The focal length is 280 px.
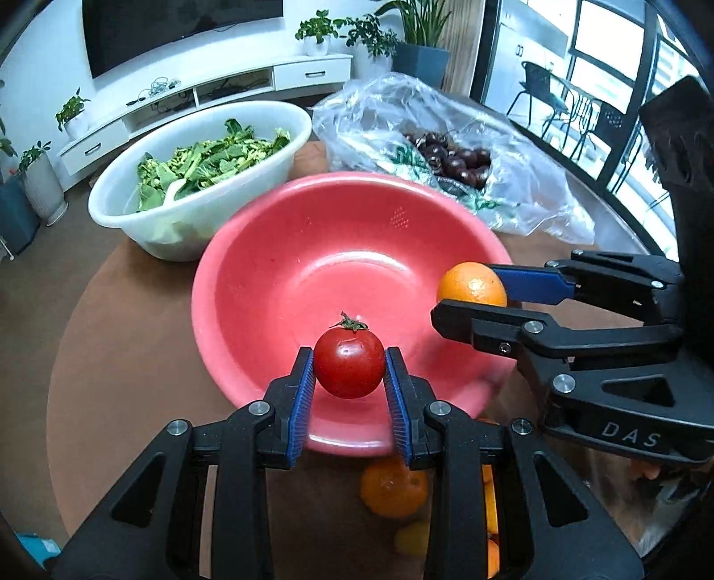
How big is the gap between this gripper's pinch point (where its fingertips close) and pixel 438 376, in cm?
6.0

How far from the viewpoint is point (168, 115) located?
4.056 ft

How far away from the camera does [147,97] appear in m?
1.046

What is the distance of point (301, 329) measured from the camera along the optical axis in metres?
0.189

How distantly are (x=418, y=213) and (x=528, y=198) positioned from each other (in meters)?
0.156

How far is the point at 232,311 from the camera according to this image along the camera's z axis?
151 mm

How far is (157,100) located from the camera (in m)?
1.056

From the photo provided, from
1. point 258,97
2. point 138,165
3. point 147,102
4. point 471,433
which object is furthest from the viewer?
point 258,97

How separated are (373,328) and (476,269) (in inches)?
3.56

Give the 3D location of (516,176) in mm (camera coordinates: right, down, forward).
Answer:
(187, -121, 248)

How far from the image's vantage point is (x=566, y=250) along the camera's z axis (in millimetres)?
255

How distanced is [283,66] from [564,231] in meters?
1.757

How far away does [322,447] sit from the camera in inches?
3.85

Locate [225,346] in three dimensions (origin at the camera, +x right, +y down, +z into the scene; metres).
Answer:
(-0.061, 0.030, 0.124)

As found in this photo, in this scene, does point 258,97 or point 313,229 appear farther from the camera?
point 258,97

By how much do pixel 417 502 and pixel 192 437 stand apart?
11.3cm

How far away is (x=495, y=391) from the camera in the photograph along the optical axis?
0.112m

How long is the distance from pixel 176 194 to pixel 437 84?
2308mm

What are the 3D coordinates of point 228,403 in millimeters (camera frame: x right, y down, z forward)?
(-79, 76, 157)

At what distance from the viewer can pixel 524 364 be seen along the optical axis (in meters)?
0.081

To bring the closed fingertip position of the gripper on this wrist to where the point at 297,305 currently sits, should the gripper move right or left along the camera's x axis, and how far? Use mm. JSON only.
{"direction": "left", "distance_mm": 37}

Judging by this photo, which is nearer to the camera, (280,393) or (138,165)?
(280,393)

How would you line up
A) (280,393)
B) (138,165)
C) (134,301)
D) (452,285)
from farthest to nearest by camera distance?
(138,165), (134,301), (452,285), (280,393)

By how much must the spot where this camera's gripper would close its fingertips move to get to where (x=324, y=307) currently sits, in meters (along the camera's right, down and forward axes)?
(-0.018, -0.019, 0.071)

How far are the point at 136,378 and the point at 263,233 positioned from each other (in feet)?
0.502

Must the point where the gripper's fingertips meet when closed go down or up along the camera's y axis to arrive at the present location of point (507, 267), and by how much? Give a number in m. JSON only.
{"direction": "up", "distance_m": 0.044}

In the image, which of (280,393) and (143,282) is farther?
(143,282)
